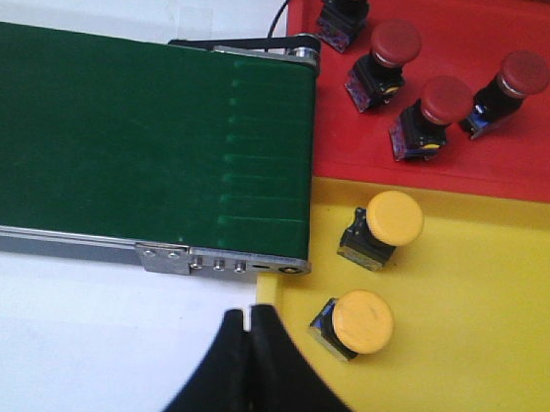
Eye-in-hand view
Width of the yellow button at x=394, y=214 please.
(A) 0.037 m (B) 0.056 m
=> (A) 0.037 m
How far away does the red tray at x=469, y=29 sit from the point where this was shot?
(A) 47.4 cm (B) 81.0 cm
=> (A) 47.4 cm
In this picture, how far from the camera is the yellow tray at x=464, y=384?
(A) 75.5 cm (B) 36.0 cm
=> (B) 36.0 cm
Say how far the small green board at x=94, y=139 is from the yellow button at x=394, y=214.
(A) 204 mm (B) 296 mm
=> (A) 204 mm
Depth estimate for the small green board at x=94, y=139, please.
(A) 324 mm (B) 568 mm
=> (A) 324 mm
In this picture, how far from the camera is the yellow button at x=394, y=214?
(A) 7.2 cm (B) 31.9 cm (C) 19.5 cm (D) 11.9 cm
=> (B) 31.9 cm
